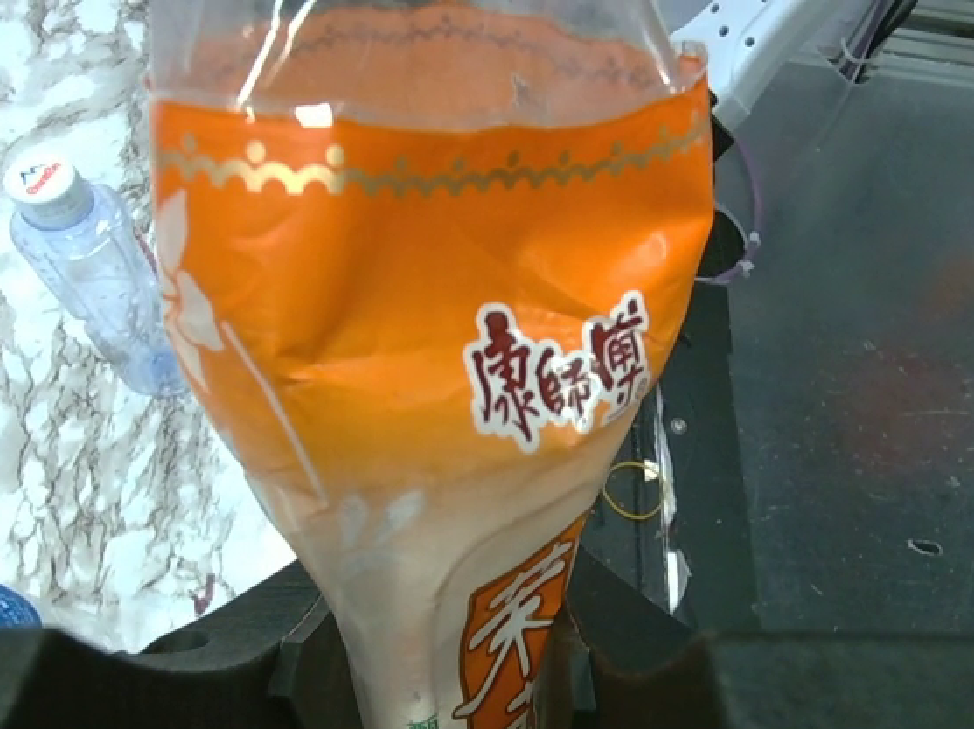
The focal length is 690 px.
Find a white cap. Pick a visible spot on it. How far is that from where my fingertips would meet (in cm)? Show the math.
Where the fingertips would meet: at (459, 515), depth ≈ 14.9 cm
White cap: at (48, 187), depth ≈ 32.0 cm
Ahead = object depth - fingertip depth = 32.0 - 14.9 = 17.1 cm
Right of the fingertips ≈ -20.2 cm
Down from the fingertips ≈ -13.2 cm
Distance = √(ahead² + right² + down²) = √(17.1² + (-20.2)² + (-13.2)²) = 29.6 cm
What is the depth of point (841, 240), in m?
0.617
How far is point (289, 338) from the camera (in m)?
0.056
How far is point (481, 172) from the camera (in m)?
0.059
